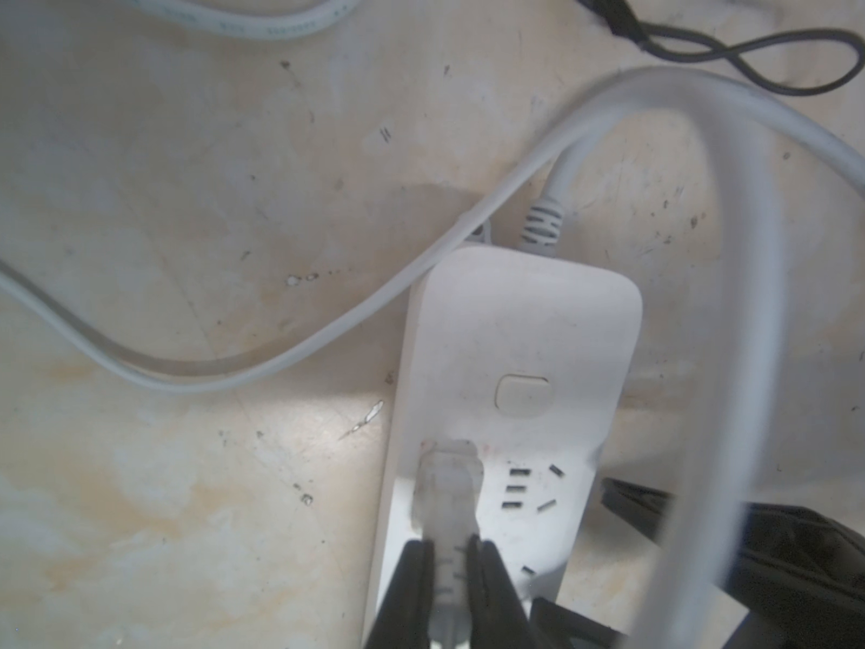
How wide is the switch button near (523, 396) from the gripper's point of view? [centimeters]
1.2 cm

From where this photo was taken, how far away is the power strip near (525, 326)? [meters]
0.101 m

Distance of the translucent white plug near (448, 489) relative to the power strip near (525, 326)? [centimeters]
4.6 cm

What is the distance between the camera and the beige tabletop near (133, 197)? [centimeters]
9.8 cm

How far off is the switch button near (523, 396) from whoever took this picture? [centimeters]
10.6 cm

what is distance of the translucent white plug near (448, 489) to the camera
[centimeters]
9.7 cm

